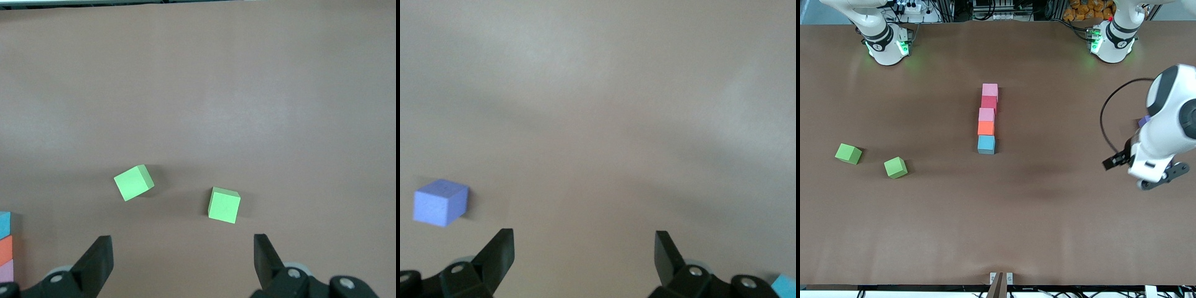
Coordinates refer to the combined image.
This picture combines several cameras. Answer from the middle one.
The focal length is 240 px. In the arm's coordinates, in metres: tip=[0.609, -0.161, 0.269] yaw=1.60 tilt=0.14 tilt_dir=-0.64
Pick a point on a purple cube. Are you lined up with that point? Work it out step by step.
Purple cube: at (441, 202)
Going straight down, the gripper lands at: (607, 155)
Gap right in the image ~ -0.295 m
Gap up in the image ~ -0.073 m
Image right, in the arm's axes = (cos(yaw), sin(yaw)) = (cos(1.60), sin(1.60)) = (-0.029, 1.000)
Image up, in the arm's axes = (-sin(yaw), cos(yaw)) = (-1.000, -0.029)
Move = gap right * image right + gap up * image up = -0.295 * (-0.029, 1.000) + (-0.073) * (-1.000, -0.029) = (0.082, -0.293) m
Goal = tip + move = (0.609, -0.161) + (0.082, -0.293) = (0.691, -0.454) m
Distance to move = sqrt(0.082**2 + (-0.293)**2) = 0.304 m
Lined up (within 0.02 m)? 0.304 >= 0.02, so no
